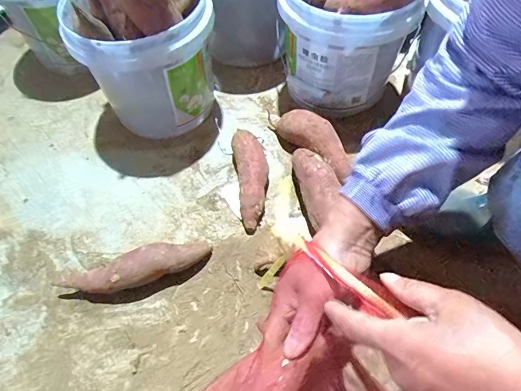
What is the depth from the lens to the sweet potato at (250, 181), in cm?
55.8
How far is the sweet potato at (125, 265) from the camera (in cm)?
48.1
